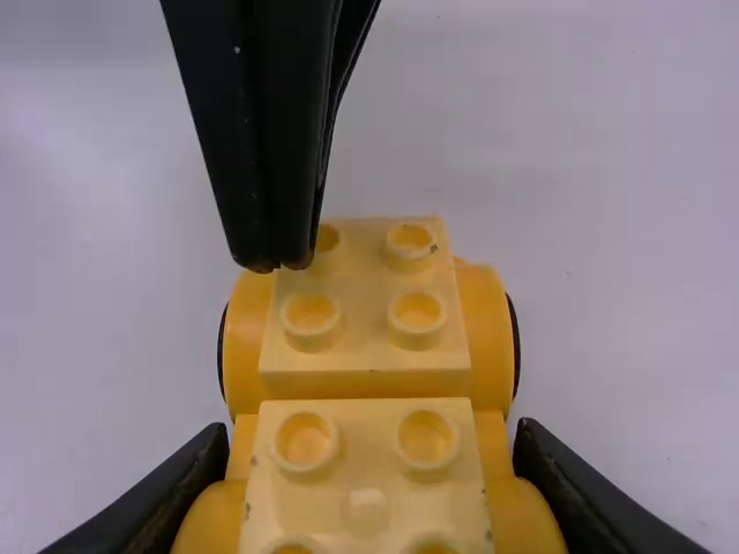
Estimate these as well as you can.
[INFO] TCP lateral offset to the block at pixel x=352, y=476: Left by 0.3 cm
